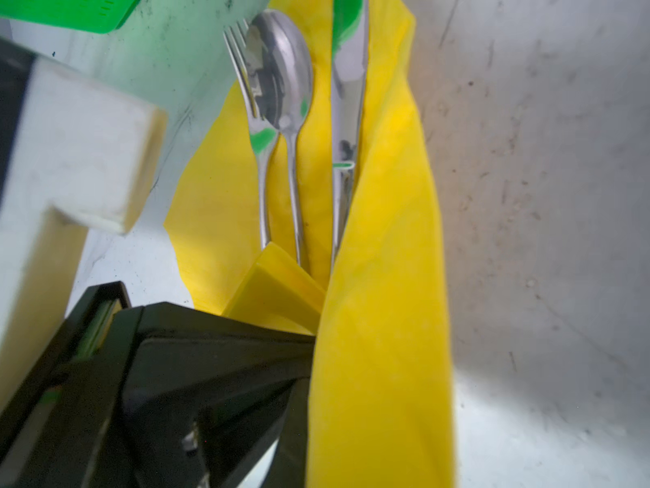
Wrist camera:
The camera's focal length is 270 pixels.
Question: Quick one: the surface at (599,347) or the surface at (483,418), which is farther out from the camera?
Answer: the surface at (483,418)

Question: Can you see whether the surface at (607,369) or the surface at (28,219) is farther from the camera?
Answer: the surface at (607,369)

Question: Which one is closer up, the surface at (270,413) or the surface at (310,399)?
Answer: the surface at (310,399)

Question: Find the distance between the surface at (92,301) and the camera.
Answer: about 10.8 cm

